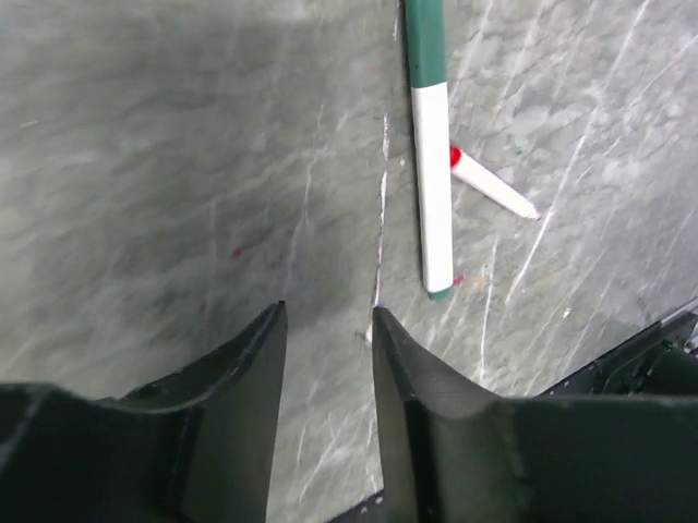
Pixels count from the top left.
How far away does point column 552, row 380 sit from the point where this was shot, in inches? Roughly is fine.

13 in

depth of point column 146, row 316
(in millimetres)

132 mm

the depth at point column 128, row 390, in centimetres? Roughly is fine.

14 cm

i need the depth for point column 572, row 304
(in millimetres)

301 mm

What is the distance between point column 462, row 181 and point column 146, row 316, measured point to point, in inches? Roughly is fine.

5 in

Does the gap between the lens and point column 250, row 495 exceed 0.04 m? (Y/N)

Y

